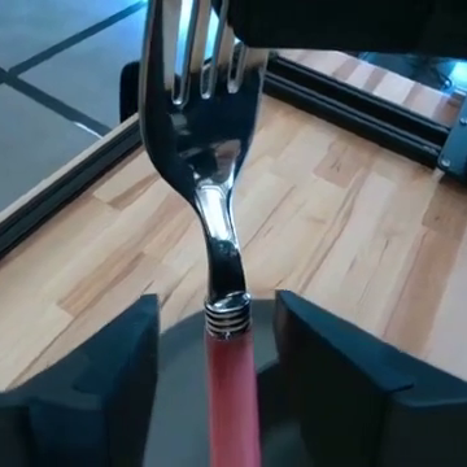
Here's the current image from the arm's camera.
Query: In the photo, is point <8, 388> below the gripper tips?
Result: yes
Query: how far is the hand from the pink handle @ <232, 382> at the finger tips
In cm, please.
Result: 2.3 centimeters
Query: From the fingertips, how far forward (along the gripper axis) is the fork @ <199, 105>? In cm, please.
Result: 2.3 centimeters
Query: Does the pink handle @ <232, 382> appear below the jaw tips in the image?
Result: yes
